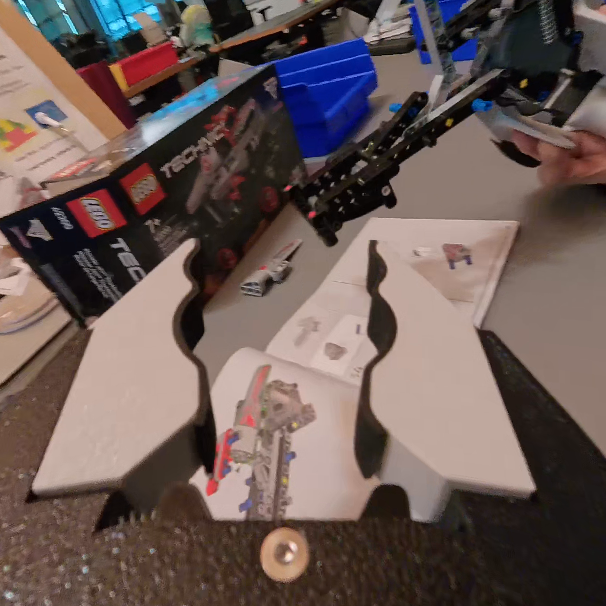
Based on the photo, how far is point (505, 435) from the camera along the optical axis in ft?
0.237

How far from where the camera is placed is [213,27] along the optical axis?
4.012 metres

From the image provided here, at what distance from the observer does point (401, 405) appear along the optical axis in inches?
3.01

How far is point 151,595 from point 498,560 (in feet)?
0.140

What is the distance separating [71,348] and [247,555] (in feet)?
0.196

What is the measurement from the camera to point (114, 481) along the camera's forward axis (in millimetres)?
62

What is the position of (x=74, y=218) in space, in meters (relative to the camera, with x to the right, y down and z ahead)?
(-0.166, -0.062, 0.274)

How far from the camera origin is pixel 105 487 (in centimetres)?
6.2

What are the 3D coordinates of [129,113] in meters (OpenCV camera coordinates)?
(-0.247, -0.271, 0.536)

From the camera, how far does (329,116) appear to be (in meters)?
0.514

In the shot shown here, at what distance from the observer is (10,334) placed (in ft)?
1.372

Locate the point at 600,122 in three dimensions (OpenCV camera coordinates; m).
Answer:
(0.193, -0.119, 0.260)

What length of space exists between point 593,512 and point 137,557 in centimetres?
6.5

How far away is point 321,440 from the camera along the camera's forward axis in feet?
0.661

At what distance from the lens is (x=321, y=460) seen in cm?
19.7

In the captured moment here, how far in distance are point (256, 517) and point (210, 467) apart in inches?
1.47
